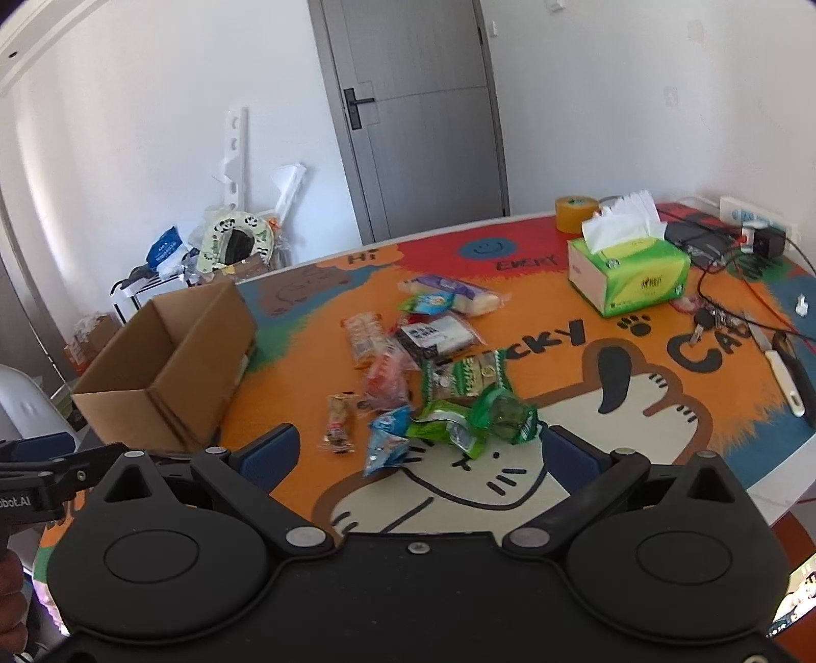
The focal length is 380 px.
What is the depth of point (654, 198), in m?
0.852
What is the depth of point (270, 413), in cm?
37.0
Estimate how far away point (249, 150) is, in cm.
171.5
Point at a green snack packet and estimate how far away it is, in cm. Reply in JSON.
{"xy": [443, 422], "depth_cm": 29.0}
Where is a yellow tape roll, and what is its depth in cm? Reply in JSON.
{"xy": [574, 210], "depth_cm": 58.6}
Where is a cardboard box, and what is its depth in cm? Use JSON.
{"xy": [162, 383], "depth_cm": 28.0}
